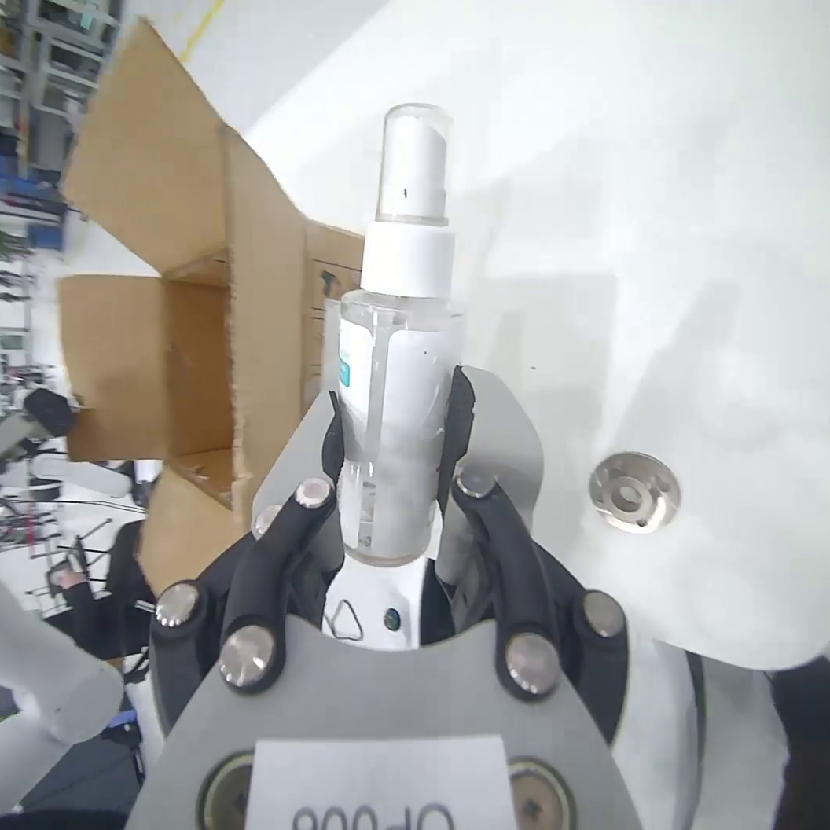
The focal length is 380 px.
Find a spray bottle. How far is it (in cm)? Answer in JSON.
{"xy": [401, 327], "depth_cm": 10.2}
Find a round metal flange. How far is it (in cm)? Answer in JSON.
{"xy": [631, 488], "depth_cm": 24.8}
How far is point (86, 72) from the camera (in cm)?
345.8
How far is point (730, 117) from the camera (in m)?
0.206
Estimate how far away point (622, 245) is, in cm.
25.6
